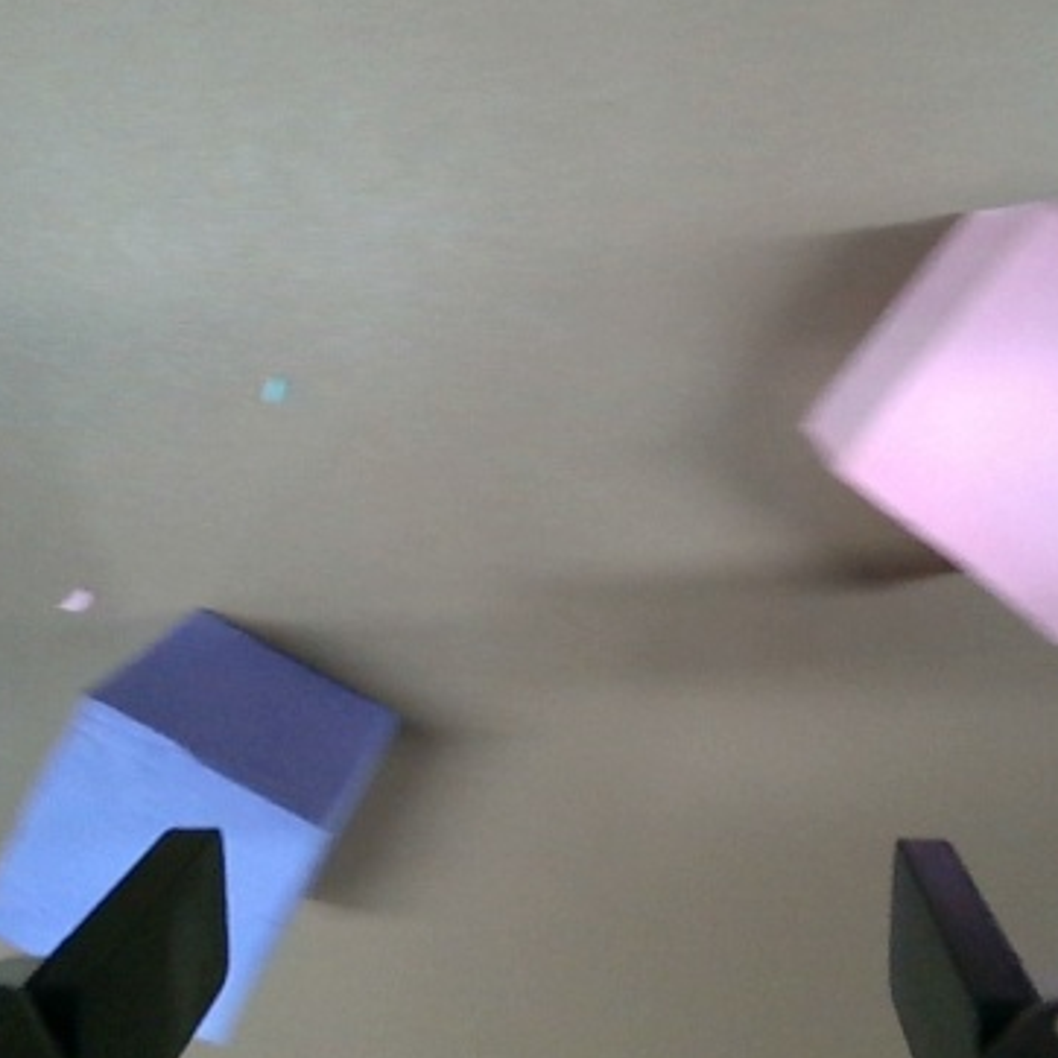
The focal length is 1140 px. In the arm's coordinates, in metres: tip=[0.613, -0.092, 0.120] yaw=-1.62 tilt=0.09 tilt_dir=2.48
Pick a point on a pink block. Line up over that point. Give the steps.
Pink block: at (1041, 410)
Going straight down, the gripper lands at: (616, 633)
Gap right in the picture ~ 0.086 m
Gap up in the picture ~ 0.062 m
Picture right, in the arm's axes = (cos(yaw), sin(yaw)) = (cos(-1.62), sin(-1.62)) = (-0.049, -0.999)
Picture up, in the arm's axes = (-sin(yaw), cos(yaw)) = (0.999, -0.049)
Move = gap right * picture right + gap up * picture up = 0.086 * (-0.049, -0.999) + 0.062 * (0.999, -0.049) = (0.058, -0.089) m
Goal = tip + move = (0.613, -0.092) + (0.058, -0.089) = (0.671, -0.181) m
Distance to move = sqrt(0.058**2 + (-0.089)**2) = 0.106 m
Lined up to begin with (within 0.02 m)? 0.106 >= 0.02, so no
